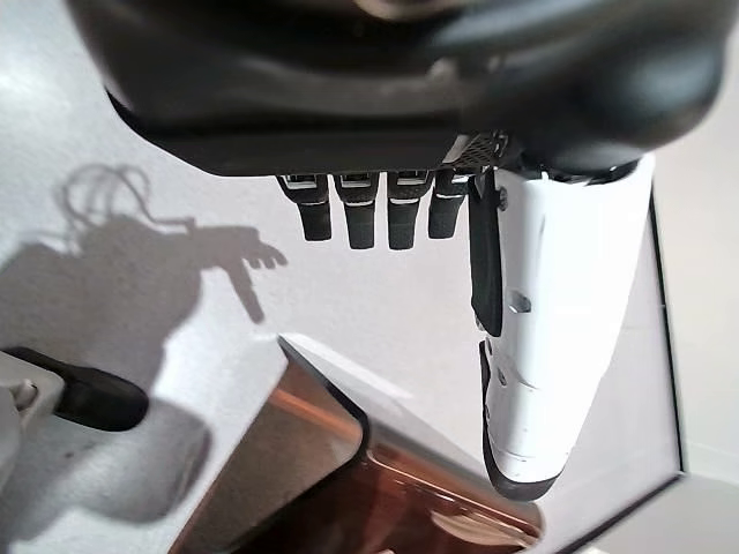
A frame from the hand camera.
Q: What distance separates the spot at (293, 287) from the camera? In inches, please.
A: Approximately 25.9 in.
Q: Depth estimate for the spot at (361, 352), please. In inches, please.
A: 28.5 in.
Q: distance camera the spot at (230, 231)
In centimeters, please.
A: I'd estimate 60.7 cm.
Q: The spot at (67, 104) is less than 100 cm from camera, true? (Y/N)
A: Y.
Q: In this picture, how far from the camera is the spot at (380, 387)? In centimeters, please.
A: Somewhere near 74.4 cm.
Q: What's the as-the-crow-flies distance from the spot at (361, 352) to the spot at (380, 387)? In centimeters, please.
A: The distance is about 8.3 cm.
